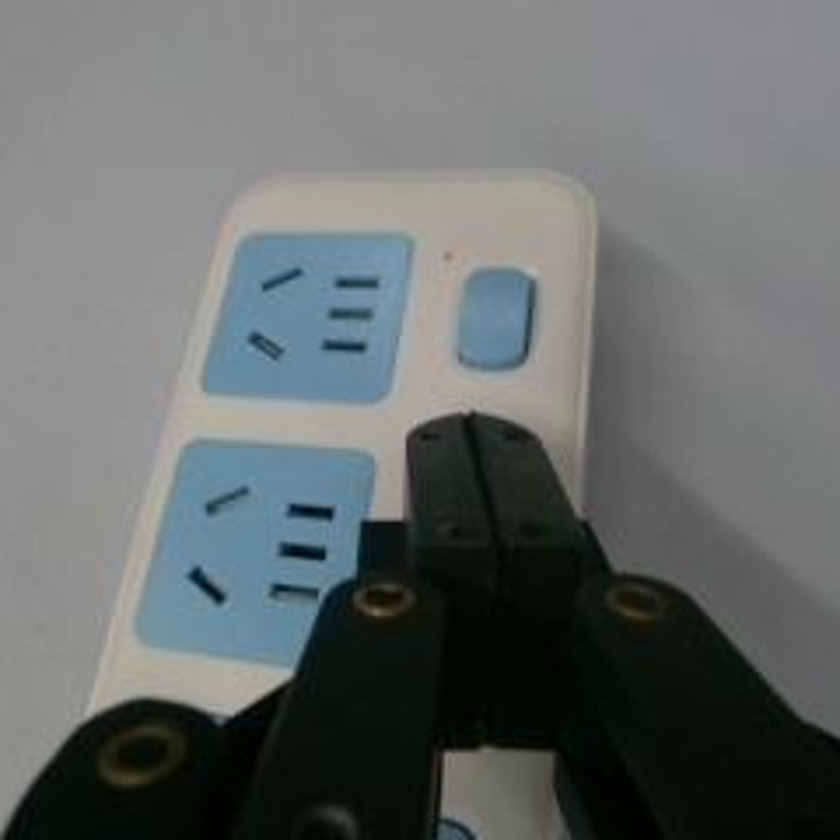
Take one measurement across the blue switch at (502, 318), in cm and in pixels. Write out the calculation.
Actual span ≈ 1.2 cm
Edges: (458, 314), (531, 322)
Span in the image = √((531 − 458)² + (322 − 314)²) = 73 px
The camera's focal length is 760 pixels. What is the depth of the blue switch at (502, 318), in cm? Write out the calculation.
Distance from the camera = focal length × actual span ÷ span in the image = 760 × 1.2 ÷ 73 = 12.5 cm
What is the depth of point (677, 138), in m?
0.168
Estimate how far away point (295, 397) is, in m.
0.128
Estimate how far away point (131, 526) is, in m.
0.158
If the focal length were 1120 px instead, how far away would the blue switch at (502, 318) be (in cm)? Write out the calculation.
Distance from the camera = focal length × actual span ÷ span in the image = 1120 × 1.2 ÷ 73 = 18.4 cm
